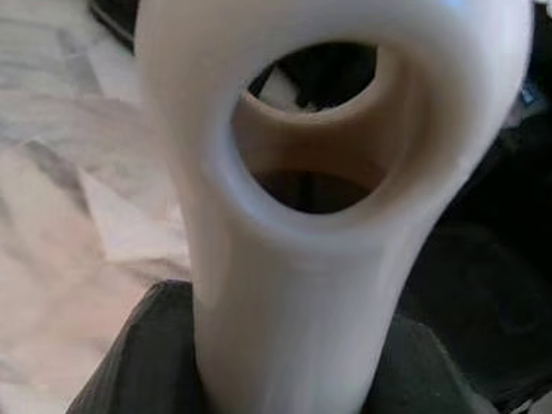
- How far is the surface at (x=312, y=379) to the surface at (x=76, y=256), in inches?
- 43.0 inches
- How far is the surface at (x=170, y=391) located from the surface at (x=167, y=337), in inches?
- 0.3 inches
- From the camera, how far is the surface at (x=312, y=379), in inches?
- 2.4 inches
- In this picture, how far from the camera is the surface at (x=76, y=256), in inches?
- 42.7 inches
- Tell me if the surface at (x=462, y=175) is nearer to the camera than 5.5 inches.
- Yes
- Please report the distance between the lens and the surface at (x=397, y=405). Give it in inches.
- 2.7 inches
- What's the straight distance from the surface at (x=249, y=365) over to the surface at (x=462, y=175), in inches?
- 1.2 inches
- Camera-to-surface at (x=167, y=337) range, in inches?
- 2.7 inches
